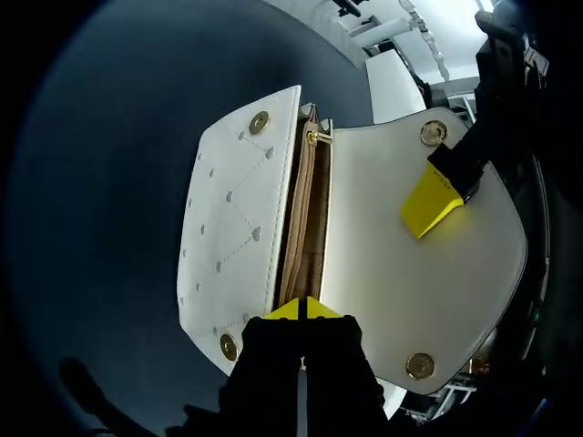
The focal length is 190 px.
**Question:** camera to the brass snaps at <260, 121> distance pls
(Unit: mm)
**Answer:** The brass snaps at <260, 121> sits about 122 millimeters away.

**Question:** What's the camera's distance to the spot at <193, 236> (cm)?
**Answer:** The spot at <193, 236> sits about 15.7 centimeters away.

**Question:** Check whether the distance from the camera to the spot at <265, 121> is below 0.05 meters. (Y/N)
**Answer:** N

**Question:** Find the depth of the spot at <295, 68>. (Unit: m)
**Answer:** Approximately 0.291 meters.

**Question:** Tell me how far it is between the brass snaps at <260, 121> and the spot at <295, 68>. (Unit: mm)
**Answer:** I'd say 294 millimeters.

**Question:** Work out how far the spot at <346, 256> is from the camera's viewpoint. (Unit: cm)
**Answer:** Maybe 14.3 centimeters.

